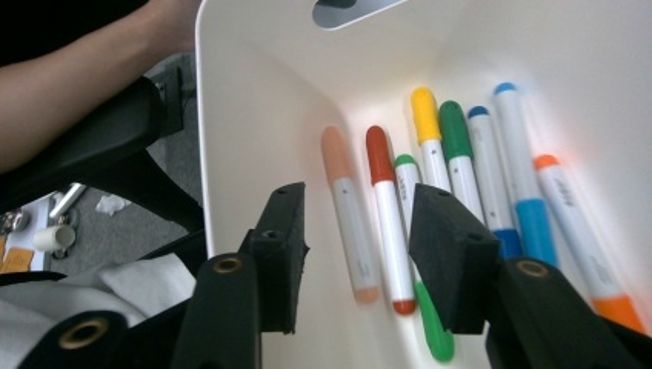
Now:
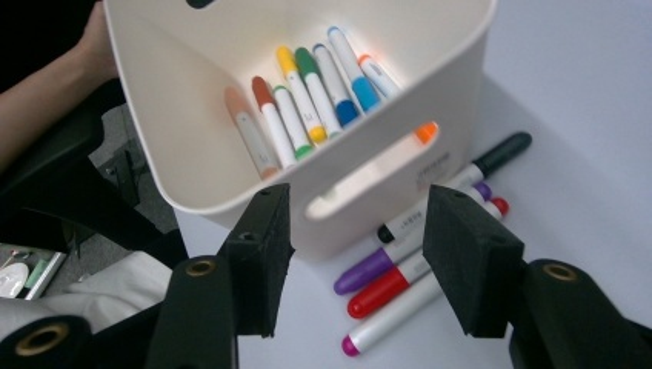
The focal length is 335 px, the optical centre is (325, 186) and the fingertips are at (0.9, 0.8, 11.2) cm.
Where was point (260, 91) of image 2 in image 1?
[377, 153]
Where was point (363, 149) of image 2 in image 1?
out of view
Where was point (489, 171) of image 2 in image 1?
out of view
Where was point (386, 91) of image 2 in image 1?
[576, 243]
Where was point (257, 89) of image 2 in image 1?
[373, 148]
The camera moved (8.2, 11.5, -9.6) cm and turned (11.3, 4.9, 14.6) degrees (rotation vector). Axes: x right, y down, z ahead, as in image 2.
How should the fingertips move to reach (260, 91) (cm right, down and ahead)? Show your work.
Match in image 1: (377, 153)
Lens distortion: small
Without the rotation = (377, 153) rotated by (-11.3, -4.9, -14.6) degrees = (347, 210)
Disparity in y = 210 - 91 = 119 px
Pixels from centre = 210 - 186 = 24 px
Depth = (focal length * move down - pixels from centre * move ahead) / disparity = (335 * 11.5 - 24 * (-9.6)) / 119 = (3852.5 - (-230.4)) / 119 = 4082.9 / 119 = 34.3 cm
Right of the camera = (x - centre x) * depth / focal length = (260 - 325) * 34.3 / 335 = -6.7 cm
Down from the camera = (y - centre y) * depth / focal length = (91 - 186) * 34.3 / 335 = -9.7 cm
Offset = (right, down, depth) - fingertips = (-6.7, -9.7, 34.3) - (0.9, 0.8, 11.2) = (-7.6, -10.5, 23.1) cm
Would closing now pinch that exact spot? no
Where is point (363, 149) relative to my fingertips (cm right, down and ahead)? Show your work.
Match in image 1: out of view, so can't triangulate
Depth ≈ 15.0 cm
Right of the camera = (x - centre x) * depth / focal length = (363 - 325) * 15.0 / 335 = 1.7 cm
Down from the camera = (y - centre y) * depth / focal length = (149 - 186) * 15.0 / 335 = -1.7 cm
Offset = (right, down, depth) - fingertips = (1.7, -1.7, 15.0) - (0.9, 0.8, 11.2) = (0.8, -2.5, 3.8) cm
Would closing now pinch that exact spot? no
